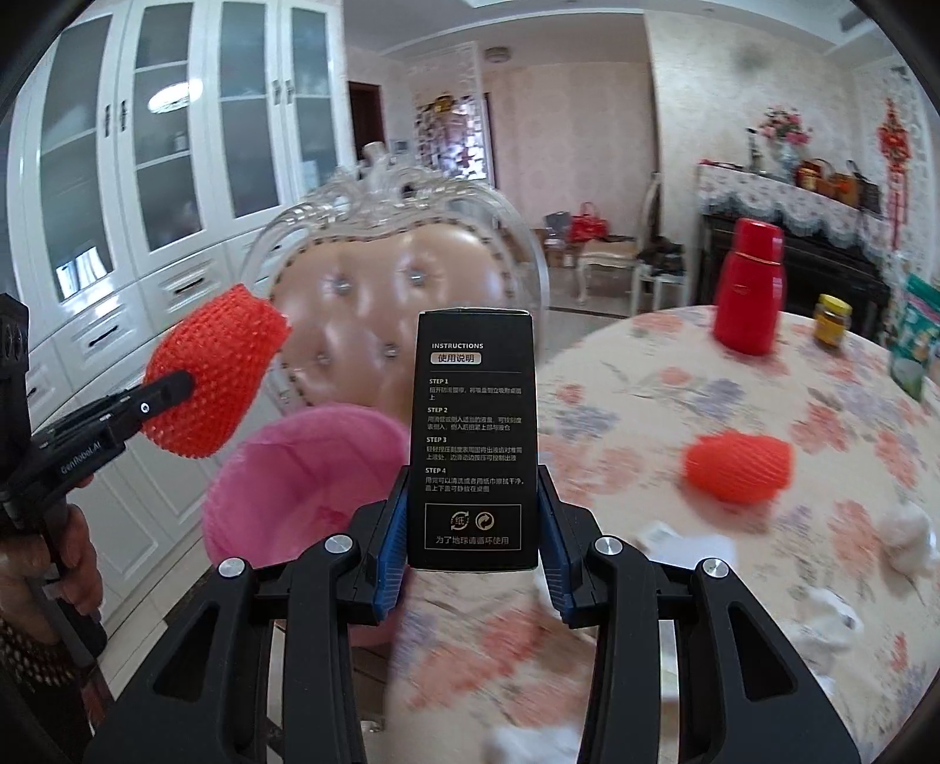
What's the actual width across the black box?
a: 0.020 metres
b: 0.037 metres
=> b
